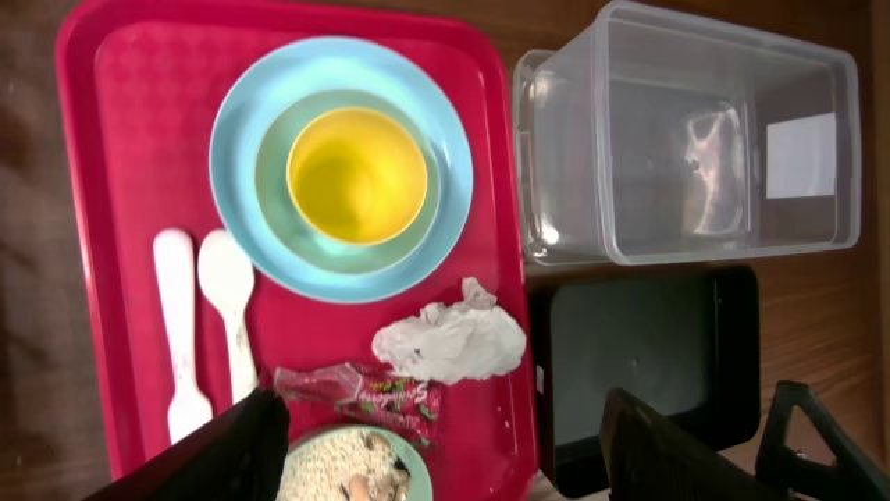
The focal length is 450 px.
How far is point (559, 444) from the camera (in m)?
0.416
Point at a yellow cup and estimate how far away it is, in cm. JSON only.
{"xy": [356, 167], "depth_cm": 32.5}
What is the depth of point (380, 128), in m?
0.267
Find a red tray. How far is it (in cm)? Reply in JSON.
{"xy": [153, 54], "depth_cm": 28.9}
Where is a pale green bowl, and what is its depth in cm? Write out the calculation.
Pixel: (341, 258)
Edge pixels: (280, 115), (414, 249)
Apparent span = √((414 − 280)² + (249 − 115)²) = 190 px
Actual span ≈ 12.8 cm
Distance = focal length × actual span / apparent span = 450 × 12.8 / 190 = 30.3 cm
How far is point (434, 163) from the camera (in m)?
0.359
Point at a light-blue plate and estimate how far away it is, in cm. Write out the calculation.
Pixel: (326, 63)
Edge pixels: (341, 38), (341, 302)
Apparent span = 302 − 38 = 264 px
Actual span ≈ 18.5 cm
Distance = focal length × actual span / apparent span = 450 × 18.5 / 264 = 31.5 cm
